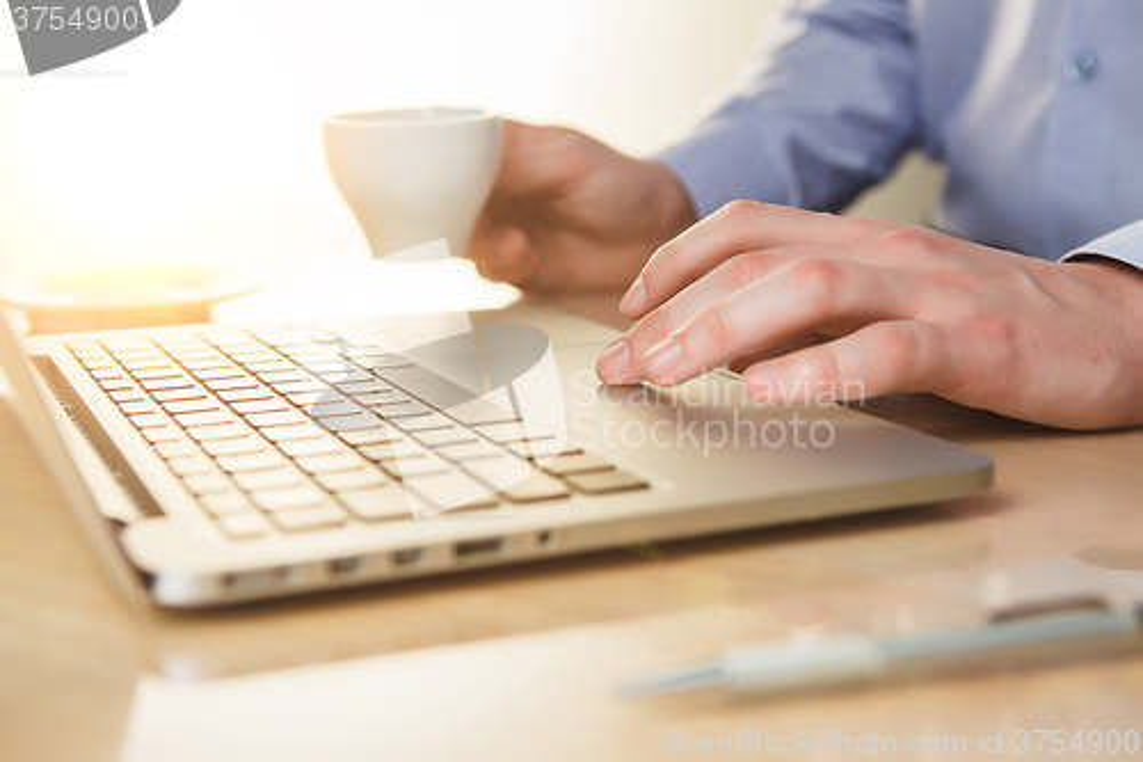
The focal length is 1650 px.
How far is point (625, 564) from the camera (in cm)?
45.1
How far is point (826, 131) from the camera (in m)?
0.983
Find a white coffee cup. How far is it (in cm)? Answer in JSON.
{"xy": [414, 172], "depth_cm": 74.0}
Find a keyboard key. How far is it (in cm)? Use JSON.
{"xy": [451, 490], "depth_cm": 44.6}
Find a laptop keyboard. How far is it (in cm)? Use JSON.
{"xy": [325, 431], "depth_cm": 50.3}
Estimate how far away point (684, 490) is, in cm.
45.5
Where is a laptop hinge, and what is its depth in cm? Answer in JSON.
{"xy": [97, 454], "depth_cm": 50.3}
